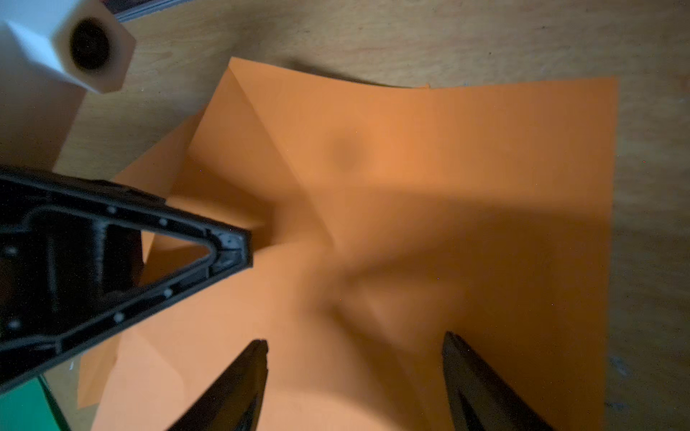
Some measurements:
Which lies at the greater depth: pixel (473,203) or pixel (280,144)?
pixel (280,144)

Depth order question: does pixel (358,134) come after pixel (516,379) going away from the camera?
yep

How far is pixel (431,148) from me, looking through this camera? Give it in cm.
11.4 cm

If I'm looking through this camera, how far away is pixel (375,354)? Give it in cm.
10.6 cm

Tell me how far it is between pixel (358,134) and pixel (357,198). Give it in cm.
3.2 cm

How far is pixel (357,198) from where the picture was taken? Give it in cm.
12.1 cm

